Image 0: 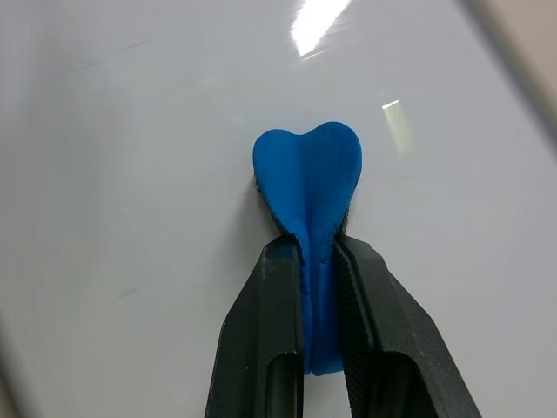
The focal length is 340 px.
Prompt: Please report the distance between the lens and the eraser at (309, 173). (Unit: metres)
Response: 0.103

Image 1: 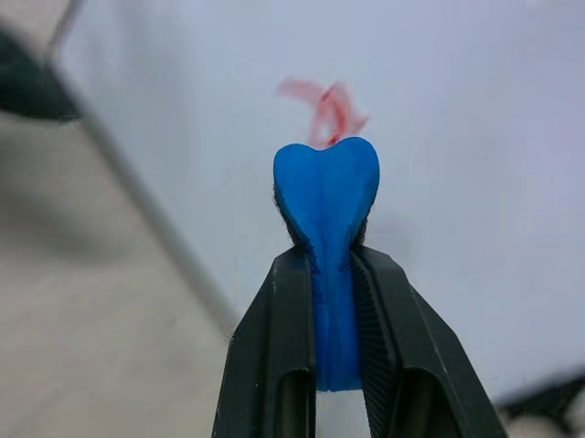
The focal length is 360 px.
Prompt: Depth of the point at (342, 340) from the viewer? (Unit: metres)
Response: 0.082

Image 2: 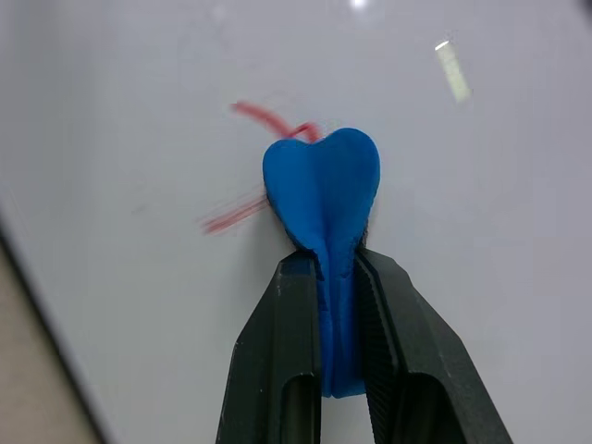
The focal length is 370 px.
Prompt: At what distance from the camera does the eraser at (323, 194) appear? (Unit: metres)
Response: 0.101

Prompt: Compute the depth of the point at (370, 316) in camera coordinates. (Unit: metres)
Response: 0.074

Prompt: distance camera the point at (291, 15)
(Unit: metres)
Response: 0.125

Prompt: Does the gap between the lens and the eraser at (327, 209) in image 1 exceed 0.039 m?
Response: yes

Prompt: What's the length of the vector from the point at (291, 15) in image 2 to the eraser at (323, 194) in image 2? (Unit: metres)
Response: 0.069

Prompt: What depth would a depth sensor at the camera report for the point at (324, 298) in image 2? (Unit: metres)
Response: 0.084

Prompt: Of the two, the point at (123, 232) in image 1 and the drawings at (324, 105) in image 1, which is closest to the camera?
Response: drawings at (324, 105) in image 1

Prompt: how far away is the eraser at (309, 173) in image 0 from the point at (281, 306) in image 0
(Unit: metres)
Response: 0.048

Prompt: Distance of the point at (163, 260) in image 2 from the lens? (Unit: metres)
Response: 0.120

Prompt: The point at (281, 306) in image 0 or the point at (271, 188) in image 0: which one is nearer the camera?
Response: point at (281, 306) in image 0

